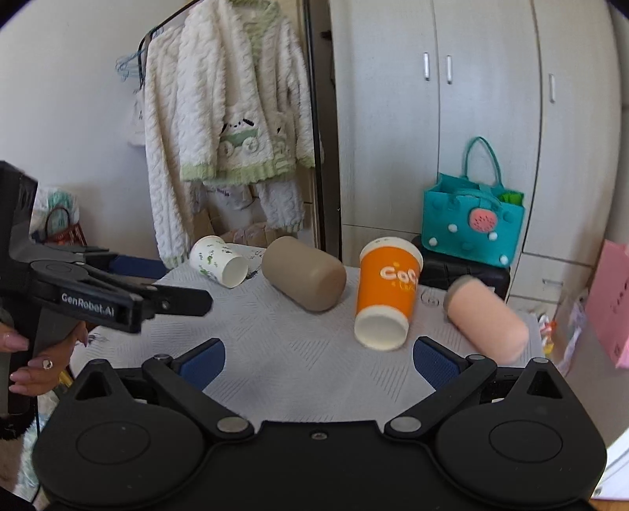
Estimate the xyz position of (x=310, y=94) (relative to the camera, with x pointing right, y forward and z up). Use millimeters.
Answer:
(-19, 799, 566)

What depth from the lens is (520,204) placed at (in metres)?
0.690

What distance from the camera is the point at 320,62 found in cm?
100.9

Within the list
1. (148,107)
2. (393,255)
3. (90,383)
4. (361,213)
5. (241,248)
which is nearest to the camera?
(90,383)

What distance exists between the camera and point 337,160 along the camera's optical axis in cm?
118.7

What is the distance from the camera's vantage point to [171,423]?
2.03 inches

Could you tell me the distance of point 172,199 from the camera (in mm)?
902

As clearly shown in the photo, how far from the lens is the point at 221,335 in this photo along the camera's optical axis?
34.9cm

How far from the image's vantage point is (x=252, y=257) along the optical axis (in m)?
0.514

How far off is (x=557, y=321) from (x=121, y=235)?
2021 mm

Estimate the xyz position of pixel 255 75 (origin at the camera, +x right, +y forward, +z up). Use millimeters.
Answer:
(-181, 709, 590)

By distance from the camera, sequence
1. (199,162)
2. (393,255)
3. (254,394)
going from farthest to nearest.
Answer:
(199,162) > (393,255) > (254,394)

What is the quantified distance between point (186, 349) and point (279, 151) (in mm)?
667

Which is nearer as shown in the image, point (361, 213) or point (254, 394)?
point (254, 394)

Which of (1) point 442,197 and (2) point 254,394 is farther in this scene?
(1) point 442,197

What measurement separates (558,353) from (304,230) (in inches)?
47.53

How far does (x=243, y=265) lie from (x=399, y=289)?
242mm

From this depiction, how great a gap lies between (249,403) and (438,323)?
0.807ft

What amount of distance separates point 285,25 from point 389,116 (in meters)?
0.480

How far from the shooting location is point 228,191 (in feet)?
4.311

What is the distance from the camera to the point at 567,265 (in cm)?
78.8

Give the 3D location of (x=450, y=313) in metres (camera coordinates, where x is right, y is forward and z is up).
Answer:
(0.165, 0.331, -0.048)
